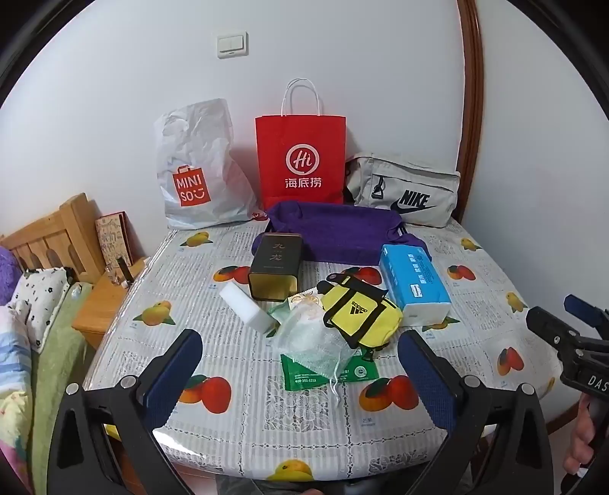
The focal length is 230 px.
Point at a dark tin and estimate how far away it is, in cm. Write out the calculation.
Location: (276, 269)
Edge pixels: (250, 266), (299, 269)
Size in pixels = sqrt((299 - 250)**2 + (269 - 266)**2) = 49 px
Real size ~ 7.8 cm
Distance from the camera = focal length * real size / size in pixels = 230 * 7.8 / 49 = 36.6 cm
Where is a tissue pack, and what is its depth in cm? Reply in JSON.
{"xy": [415, 289], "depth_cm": 32.8}
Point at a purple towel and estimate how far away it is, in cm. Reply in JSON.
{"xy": [335, 232], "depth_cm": 56.3}
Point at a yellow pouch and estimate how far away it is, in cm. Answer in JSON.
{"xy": [362, 316], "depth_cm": 28.8}
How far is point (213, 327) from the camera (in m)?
0.345
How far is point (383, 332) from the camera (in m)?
0.269
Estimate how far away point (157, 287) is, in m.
0.410
